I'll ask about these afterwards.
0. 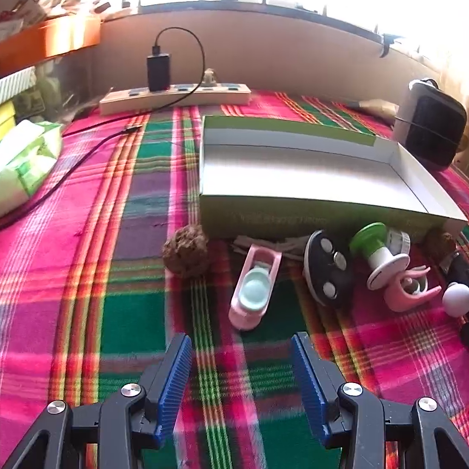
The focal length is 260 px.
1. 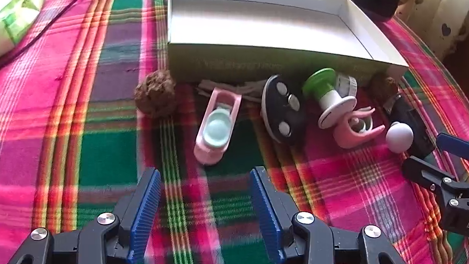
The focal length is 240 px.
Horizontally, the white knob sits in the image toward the right.
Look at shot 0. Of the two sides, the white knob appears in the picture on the right.
